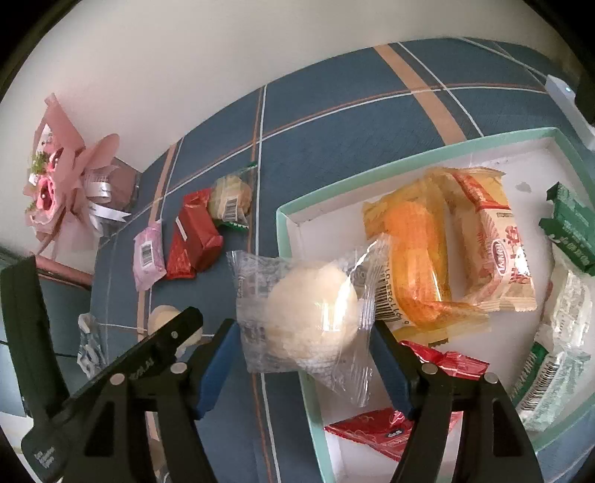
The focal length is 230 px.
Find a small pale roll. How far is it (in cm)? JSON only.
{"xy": [312, 309], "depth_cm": 10.1}
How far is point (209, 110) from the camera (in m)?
0.332
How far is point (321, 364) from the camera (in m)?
0.103
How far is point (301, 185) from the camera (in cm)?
20.6
